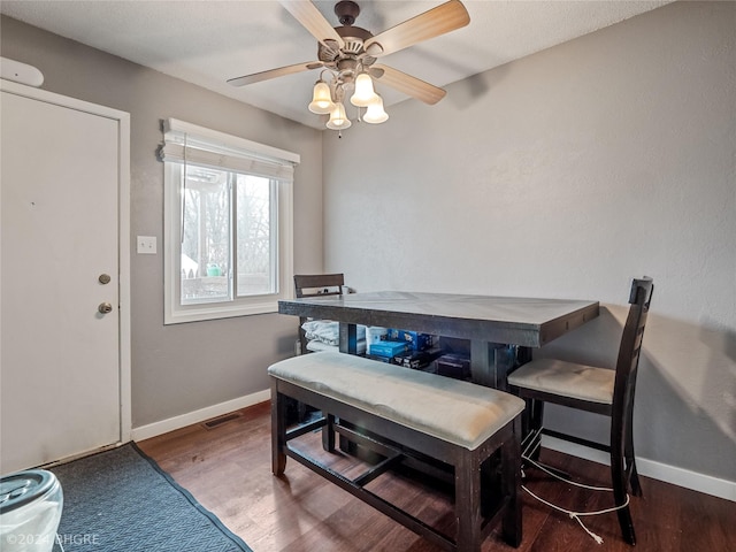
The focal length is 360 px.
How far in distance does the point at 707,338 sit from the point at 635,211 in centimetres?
68

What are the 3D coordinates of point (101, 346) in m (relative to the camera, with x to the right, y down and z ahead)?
(-1.55, 0.41, 2.07)

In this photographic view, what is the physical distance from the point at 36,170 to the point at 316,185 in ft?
6.33

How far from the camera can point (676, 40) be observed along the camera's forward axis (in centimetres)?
170

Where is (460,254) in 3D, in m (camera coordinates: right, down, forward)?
(0.64, -0.15, 2.44)

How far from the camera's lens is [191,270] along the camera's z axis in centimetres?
252

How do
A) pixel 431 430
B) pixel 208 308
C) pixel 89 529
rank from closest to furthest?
pixel 431 430, pixel 89 529, pixel 208 308

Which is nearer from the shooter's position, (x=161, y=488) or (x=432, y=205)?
(x=161, y=488)

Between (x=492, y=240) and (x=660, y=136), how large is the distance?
3.14 ft

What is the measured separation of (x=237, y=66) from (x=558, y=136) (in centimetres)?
198

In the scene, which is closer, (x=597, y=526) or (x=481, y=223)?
(x=597, y=526)

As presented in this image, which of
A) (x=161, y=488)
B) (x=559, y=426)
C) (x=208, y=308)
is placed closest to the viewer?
(x=161, y=488)

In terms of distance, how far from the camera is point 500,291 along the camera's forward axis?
2.26 meters

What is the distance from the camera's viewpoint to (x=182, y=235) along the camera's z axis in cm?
243

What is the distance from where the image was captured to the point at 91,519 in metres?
1.50

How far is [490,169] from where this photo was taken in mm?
2303

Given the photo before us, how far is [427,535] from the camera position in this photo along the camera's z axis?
1.19 metres

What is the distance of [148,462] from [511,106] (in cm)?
295

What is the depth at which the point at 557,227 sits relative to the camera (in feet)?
6.73

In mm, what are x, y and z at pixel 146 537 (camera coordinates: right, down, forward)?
(-868, 1026, 1396)

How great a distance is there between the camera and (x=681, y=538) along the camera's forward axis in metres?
1.38

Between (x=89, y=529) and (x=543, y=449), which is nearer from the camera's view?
(x=89, y=529)

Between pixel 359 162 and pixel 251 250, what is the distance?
1161 mm
